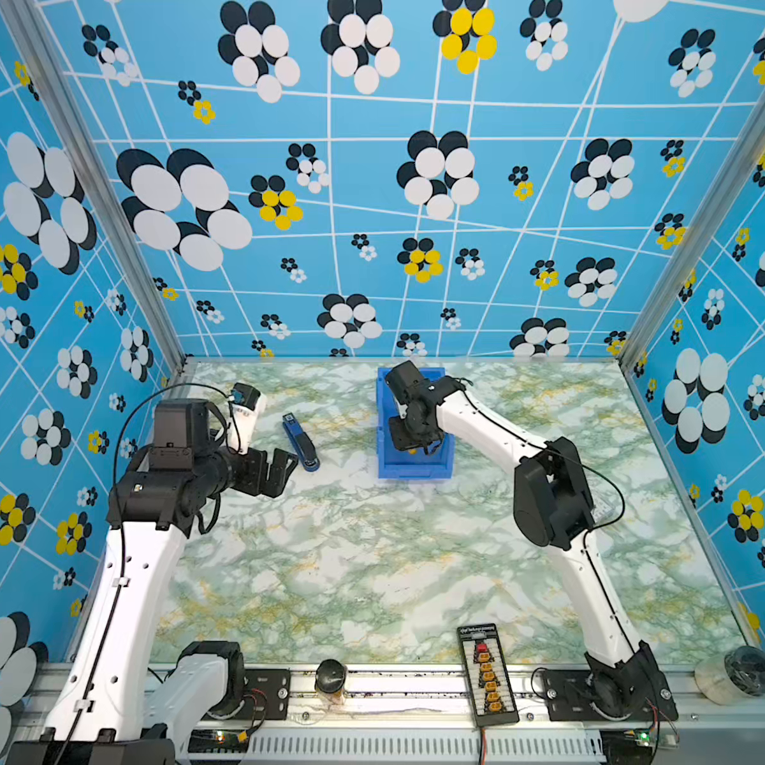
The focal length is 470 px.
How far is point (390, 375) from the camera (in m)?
0.852
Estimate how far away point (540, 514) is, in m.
0.600
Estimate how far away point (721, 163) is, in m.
0.876
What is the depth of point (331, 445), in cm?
106.2
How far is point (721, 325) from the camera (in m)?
0.943
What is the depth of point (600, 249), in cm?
101.2
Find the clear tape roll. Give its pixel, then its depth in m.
(736, 674), 0.674 m
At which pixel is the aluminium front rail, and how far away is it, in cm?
(345, 716), 73.8 cm
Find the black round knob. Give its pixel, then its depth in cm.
(331, 676), 67.5 cm
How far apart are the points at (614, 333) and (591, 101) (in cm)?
56.8
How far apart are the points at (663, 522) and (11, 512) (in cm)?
115.9
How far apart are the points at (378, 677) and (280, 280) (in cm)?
83.4
